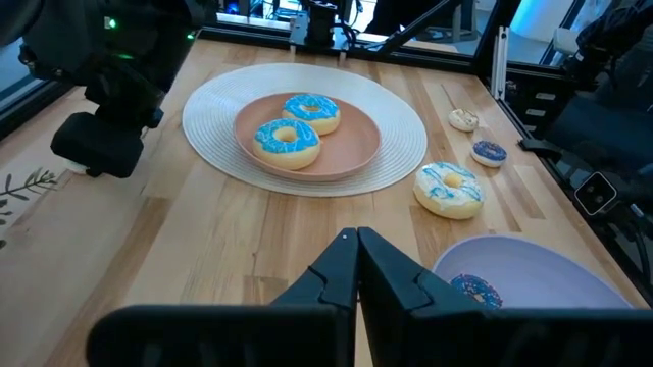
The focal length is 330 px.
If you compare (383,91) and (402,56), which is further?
(402,56)

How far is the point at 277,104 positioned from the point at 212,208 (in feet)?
0.682

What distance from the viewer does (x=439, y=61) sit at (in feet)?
2.414

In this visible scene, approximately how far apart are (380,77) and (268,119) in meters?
0.296

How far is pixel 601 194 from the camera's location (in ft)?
1.304

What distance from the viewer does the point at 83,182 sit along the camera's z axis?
0.354 meters

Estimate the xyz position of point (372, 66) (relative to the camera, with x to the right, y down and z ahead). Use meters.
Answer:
(0.095, -0.258, 0.710)

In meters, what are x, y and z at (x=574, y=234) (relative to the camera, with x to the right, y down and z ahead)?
(0.296, 0.058, 0.393)

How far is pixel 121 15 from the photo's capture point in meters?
0.238

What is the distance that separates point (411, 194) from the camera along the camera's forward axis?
0.410 meters

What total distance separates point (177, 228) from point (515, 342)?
0.337 meters

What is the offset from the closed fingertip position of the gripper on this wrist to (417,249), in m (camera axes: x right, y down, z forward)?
(0.083, 0.047, 0.237)

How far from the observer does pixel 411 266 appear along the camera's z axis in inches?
2.99

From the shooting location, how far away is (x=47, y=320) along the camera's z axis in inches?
9.73

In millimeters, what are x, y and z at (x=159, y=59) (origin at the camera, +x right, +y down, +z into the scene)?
(-151, -113, 292)

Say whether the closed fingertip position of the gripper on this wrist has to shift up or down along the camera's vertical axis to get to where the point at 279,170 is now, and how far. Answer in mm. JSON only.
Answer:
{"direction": "up", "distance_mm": 37}

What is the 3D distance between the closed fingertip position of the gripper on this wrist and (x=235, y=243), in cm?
23.8

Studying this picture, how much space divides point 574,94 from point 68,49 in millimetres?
950

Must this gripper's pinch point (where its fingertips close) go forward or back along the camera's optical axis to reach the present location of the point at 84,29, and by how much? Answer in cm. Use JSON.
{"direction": "forward", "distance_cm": 10.9}

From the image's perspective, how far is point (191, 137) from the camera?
435 millimetres

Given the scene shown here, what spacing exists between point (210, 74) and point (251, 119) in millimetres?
195

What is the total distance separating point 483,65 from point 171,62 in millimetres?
670

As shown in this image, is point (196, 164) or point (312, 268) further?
point (196, 164)

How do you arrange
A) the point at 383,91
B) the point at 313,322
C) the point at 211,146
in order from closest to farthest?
the point at 313,322 → the point at 211,146 → the point at 383,91

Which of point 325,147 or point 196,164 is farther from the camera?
point 325,147

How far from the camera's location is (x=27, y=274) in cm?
27.1

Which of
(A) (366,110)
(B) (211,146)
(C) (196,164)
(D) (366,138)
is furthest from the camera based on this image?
(A) (366,110)
